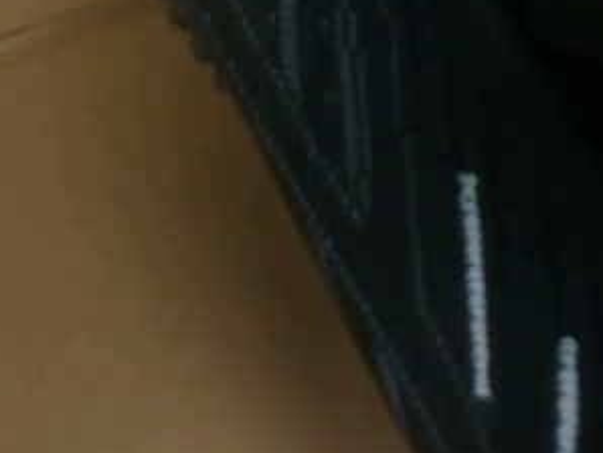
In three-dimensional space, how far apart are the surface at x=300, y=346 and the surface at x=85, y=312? 0.049 meters
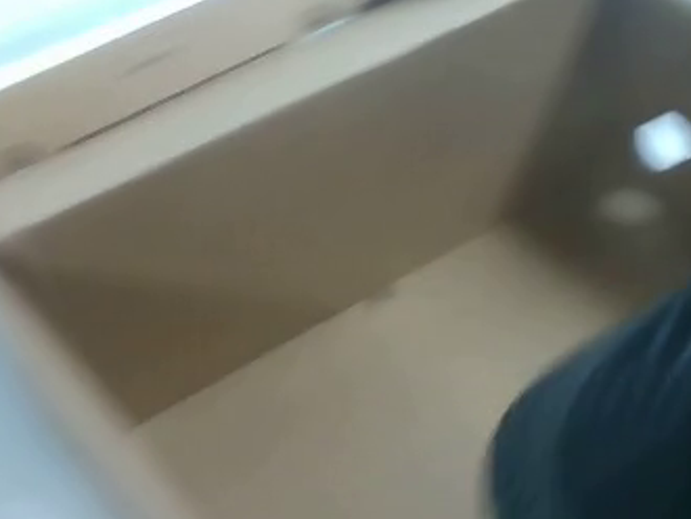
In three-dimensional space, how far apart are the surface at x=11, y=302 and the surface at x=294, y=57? 0.256 meters
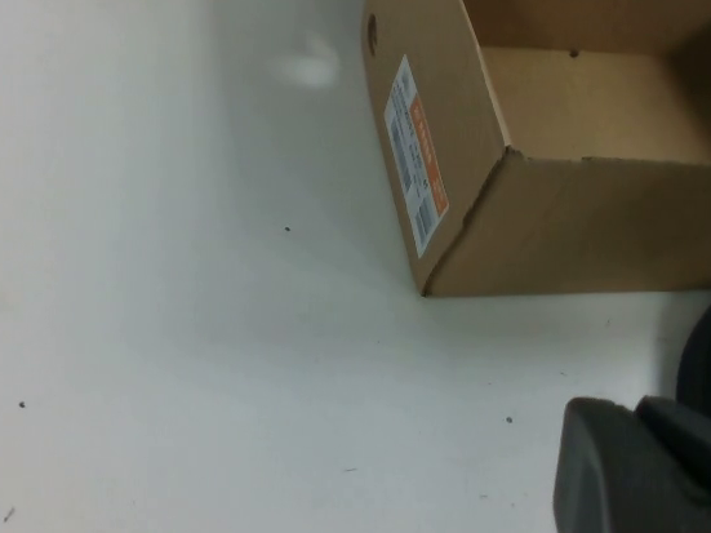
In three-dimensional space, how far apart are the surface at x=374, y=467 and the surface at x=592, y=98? 0.323 meters
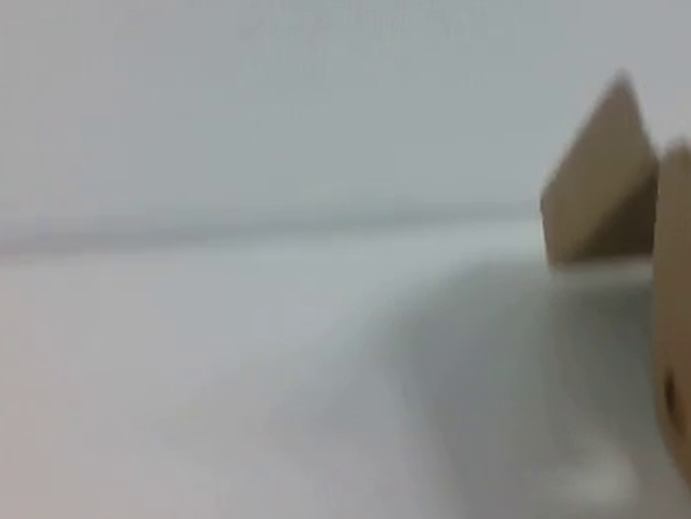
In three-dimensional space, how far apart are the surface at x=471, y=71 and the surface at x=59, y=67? 0.263 meters
